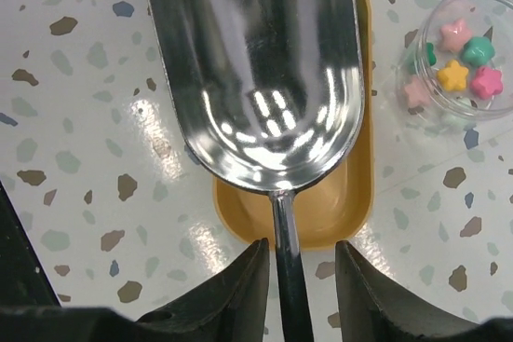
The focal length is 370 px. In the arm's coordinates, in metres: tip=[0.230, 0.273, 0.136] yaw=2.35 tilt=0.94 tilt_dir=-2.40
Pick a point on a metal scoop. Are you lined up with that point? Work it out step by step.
Metal scoop: at (261, 50)
Going straight down, the gripper lands at: (300, 249)
Gap right in the image: about -0.015 m
Gap up in the image: about 0.068 m
Image right, in the arm's axes = (cos(yaw), sin(yaw)) = (cos(2.35), sin(2.35)) = (-0.703, 0.711)
Image up, in the arm's axes = (-sin(yaw), cos(yaw)) = (-0.711, -0.703)
Move = gap right * image right + gap up * image up = -0.015 * (-0.703, 0.711) + 0.068 * (-0.711, -0.703) = (-0.038, -0.058) m
Goal = tip + move = (0.230, 0.273) + (-0.038, -0.058) = (0.192, 0.215) m
Length of the move = sqrt((-0.038)^2 + (-0.058)^2) = 0.069 m
Lined up (within 0.02 m)? 0.069 >= 0.02, so no
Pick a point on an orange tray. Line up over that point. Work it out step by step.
Orange tray: at (332, 209)
Going straight down, the gripper lands at: (300, 249)
Gap right in the image: about 0.027 m
Gap up in the image: about 0.022 m
Image right, in the arm's axes = (cos(yaw), sin(yaw)) = (cos(2.35), sin(2.35)) = (-0.703, 0.711)
Image up, in the arm's axes = (-sin(yaw), cos(yaw)) = (-0.711, -0.703)
Move = gap right * image right + gap up * image up = 0.027 * (-0.703, 0.711) + 0.022 * (-0.711, -0.703) = (-0.035, 0.004) m
Goal = tip + move = (0.230, 0.273) + (-0.035, 0.004) = (0.195, 0.277) m
Length of the move = sqrt((-0.035)^2 + 0.004^2) = 0.035 m
Lined up already (within 0.02 m)? 0.035 >= 0.02, so no
